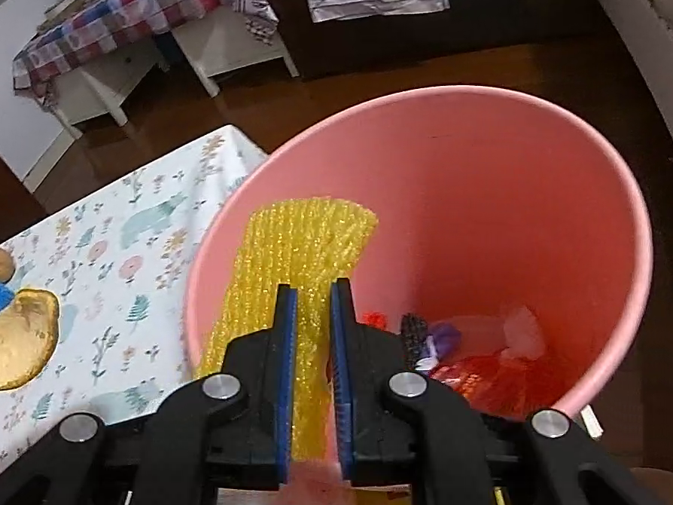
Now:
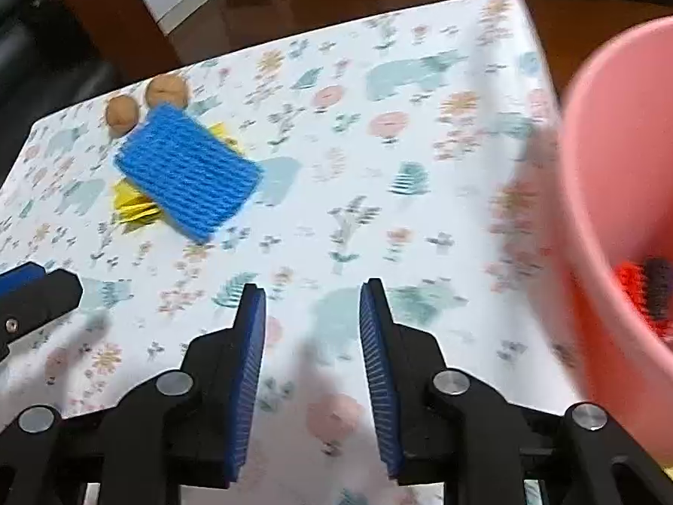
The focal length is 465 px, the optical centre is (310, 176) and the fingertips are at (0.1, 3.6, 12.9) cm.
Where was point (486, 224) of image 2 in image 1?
[179, 334]
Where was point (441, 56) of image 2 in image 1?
[171, 199]
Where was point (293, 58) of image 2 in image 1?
[77, 221]
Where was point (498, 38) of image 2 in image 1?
[206, 175]
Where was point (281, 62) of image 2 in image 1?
[70, 226]
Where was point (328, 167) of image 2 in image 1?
[93, 308]
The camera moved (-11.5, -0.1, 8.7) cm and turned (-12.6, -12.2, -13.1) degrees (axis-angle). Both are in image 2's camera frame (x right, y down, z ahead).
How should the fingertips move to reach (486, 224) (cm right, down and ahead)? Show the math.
In image 1: (179, 334)
Lens distortion: too large to triangulate
Depth: about 20.1 cm
Right of the camera: about 8.0 cm
Down from the camera: about 2.2 cm
From the fingertips = (right, down, depth) - fingertips = (8.0, 2.2, 20.1) - (0.1, 3.6, 12.9) = (7.9, -1.4, 7.2) cm
Would closing now pinch that exact spot? no
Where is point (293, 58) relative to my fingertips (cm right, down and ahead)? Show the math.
In image 1: (77, 221)
Lens distortion: too large to triangulate
Depth: about 35.6 cm
Right of the camera: about -1.3 cm
Down from the camera: about -9.3 cm
From the fingertips = (right, down, depth) - fingertips = (-1.3, -9.3, 35.6) - (0.1, 3.6, 12.9) = (-1.4, -12.9, 22.7) cm
Would closing now pinch that exact spot? no
